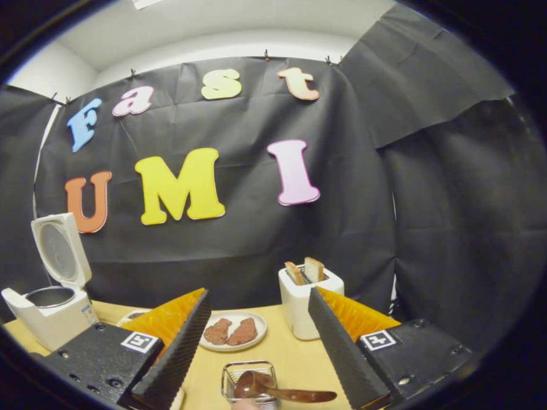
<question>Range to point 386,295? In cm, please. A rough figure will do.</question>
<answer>I'd estimate 79 centimetres.</answer>
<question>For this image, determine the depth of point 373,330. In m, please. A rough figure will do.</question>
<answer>I'd say 0.08 metres.</answer>
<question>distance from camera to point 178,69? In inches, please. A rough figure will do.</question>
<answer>I'd estimate 30 inches.</answer>
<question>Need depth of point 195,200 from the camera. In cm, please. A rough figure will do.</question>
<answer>The camera is 72 centimetres from point 195,200.</answer>
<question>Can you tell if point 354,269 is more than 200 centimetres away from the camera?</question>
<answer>no</answer>
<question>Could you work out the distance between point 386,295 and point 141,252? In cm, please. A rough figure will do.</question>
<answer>Just about 115 centimetres.</answer>
